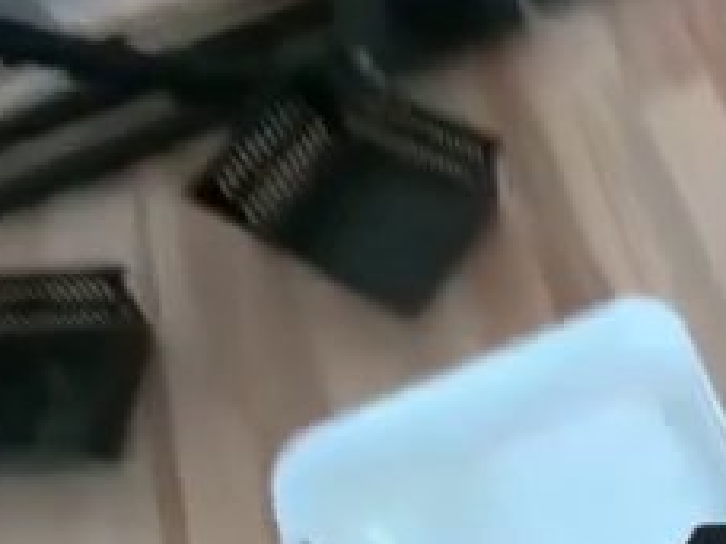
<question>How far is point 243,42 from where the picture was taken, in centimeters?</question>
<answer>75.1 centimeters</answer>
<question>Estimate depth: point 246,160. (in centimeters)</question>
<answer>65.2 centimeters</answer>
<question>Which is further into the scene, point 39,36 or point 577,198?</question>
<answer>Point 39,36</answer>
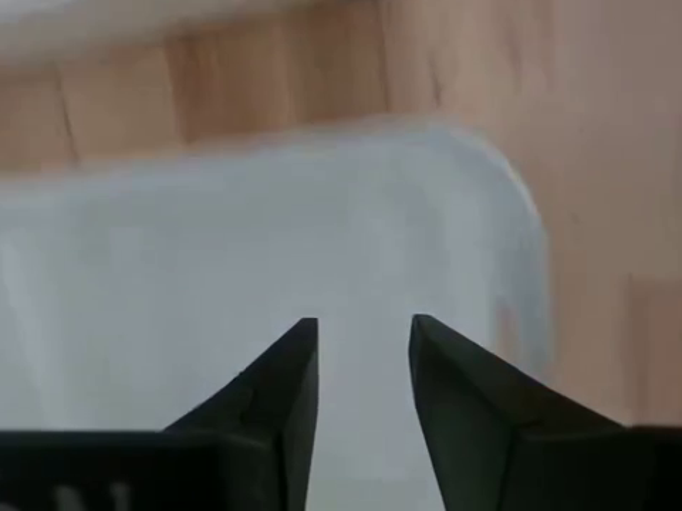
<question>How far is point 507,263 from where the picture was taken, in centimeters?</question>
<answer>17.0 centimeters</answer>
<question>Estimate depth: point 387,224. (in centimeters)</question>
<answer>17.1 centimeters</answer>
